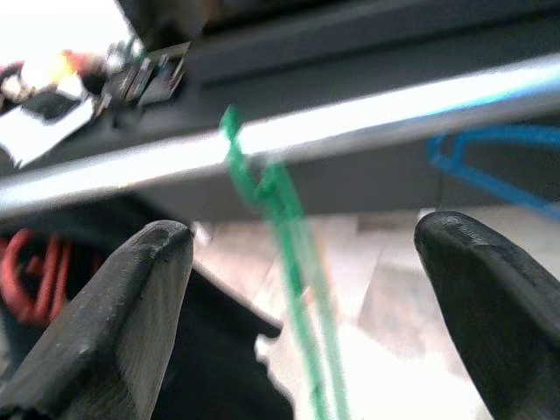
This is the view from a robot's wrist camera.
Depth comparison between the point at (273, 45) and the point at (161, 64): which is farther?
the point at (161, 64)
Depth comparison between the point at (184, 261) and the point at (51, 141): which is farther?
the point at (51, 141)
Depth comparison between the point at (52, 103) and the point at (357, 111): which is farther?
the point at (52, 103)
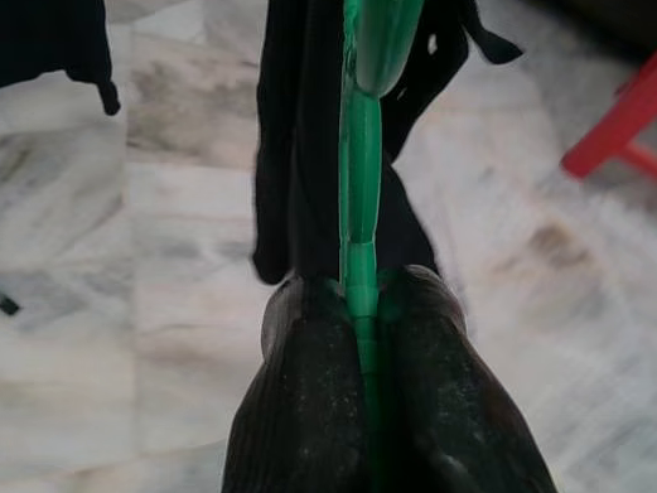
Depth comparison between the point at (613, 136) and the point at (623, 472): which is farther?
the point at (613, 136)
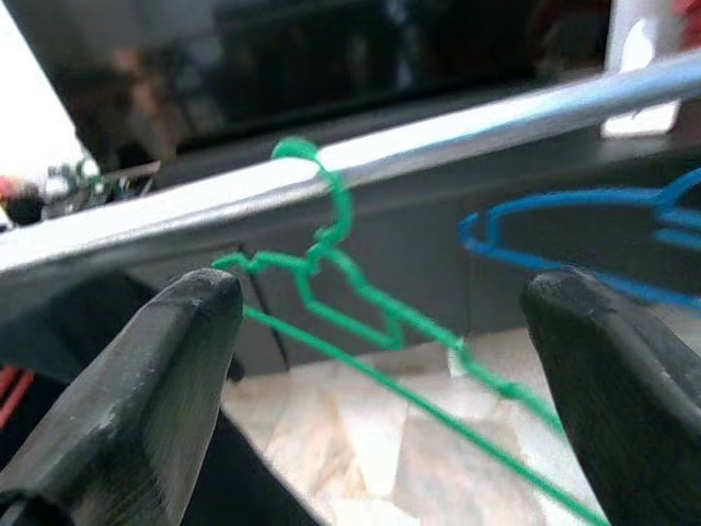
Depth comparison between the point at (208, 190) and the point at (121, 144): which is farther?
the point at (121, 144)
